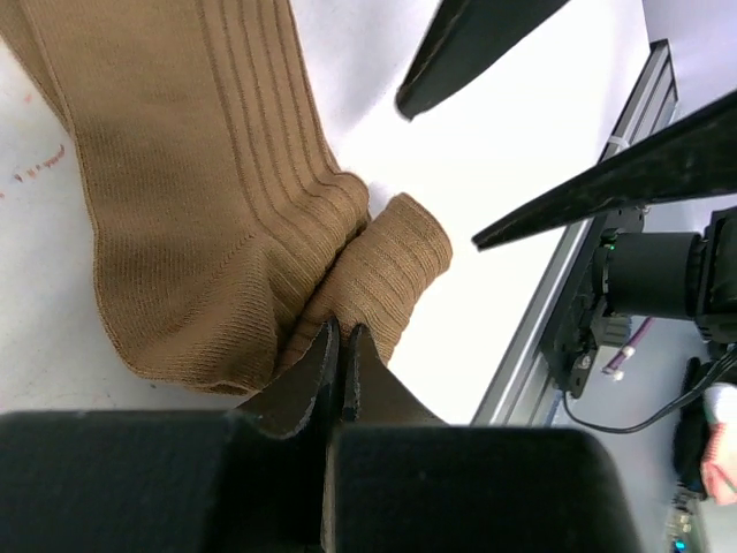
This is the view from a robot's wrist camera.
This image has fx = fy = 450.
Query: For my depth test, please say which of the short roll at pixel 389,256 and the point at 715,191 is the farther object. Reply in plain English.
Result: Of the short roll at pixel 389,256 and the point at 715,191, the one sitting further away is the short roll at pixel 389,256.
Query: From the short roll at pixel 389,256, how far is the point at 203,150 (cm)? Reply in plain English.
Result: The Euclidean distance from the short roll at pixel 389,256 to the point at 203,150 measures 6.6 cm.
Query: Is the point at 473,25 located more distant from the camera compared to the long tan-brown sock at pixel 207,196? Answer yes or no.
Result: No
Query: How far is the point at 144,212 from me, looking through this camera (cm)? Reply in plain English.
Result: The camera sees the point at 144,212 at a depth of 12.0 cm.
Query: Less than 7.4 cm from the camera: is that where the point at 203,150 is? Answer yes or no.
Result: No
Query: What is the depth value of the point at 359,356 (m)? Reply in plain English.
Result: The point at 359,356 lies at roughly 0.110 m from the camera.
